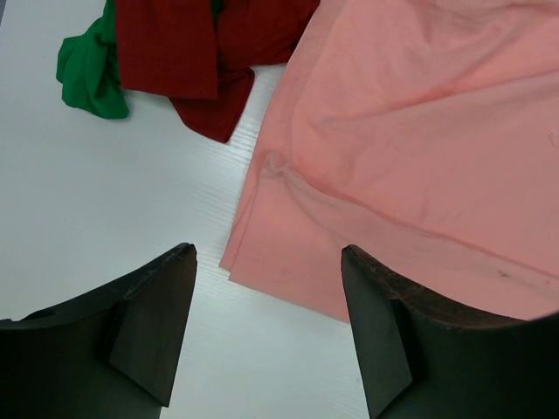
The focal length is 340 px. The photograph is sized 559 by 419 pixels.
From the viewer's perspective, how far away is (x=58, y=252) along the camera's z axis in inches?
13.08

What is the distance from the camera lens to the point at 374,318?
0.320 feet

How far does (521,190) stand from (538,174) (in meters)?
0.019

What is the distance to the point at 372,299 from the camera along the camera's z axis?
3.90 inches

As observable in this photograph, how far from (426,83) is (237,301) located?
10.11 inches

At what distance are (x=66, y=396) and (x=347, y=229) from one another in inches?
9.86

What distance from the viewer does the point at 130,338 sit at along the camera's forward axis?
8.5 centimetres

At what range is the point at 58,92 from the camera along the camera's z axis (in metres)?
0.319

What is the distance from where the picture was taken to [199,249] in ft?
1.050

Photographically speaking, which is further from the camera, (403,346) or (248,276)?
(248,276)

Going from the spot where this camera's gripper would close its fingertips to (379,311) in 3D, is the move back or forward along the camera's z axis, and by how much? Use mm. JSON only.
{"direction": "back", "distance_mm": 57}

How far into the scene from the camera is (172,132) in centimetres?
31.3

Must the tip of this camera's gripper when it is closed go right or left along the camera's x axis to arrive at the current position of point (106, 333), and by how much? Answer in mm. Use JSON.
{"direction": "left", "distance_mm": 33}

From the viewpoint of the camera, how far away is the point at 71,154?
12.73 inches

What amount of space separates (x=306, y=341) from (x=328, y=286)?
59 millimetres

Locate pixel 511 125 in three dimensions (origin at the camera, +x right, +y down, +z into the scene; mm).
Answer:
(194, -75, 286)

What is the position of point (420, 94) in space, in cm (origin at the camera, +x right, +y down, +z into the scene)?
(11.8, -10.2, 29.0)

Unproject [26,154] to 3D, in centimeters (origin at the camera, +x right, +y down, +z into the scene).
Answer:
(-24.7, -5.8, 32.7)

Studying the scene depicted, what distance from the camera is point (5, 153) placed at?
32.9 cm

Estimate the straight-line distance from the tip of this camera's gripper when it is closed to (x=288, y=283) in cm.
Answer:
16.6

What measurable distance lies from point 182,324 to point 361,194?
0.692 feet

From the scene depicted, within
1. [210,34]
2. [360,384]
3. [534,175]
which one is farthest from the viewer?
[360,384]

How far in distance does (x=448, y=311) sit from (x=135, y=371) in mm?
79

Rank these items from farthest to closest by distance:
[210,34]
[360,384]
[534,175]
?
1. [360,384]
2. [534,175]
3. [210,34]

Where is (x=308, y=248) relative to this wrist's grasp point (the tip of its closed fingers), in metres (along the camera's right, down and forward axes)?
(0.030, 0.014, 0.156)

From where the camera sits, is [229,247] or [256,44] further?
[229,247]

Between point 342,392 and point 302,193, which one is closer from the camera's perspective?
point 302,193
